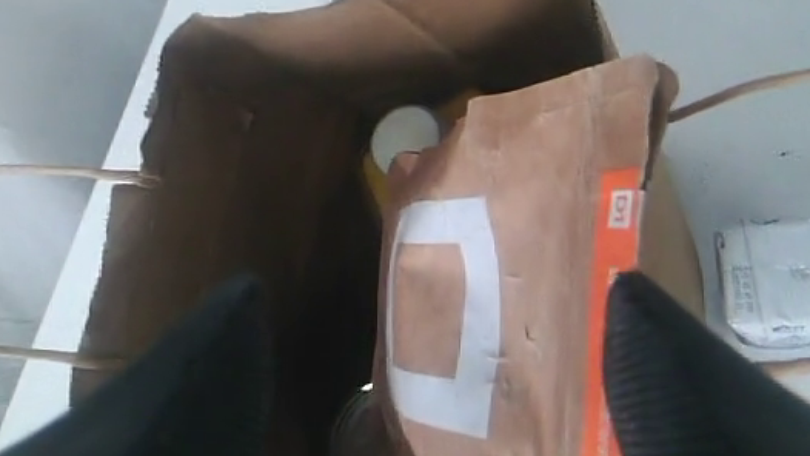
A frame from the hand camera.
left or right from the fingertips to the pouch @ <528, 362>: right
the white cap @ <401, 134> left/right of gripper: left
Aim at the pouch @ <528, 362> image vertical direction: down
the pouch @ <528, 362> along-axis offset from the gripper tips (centimeters): 7
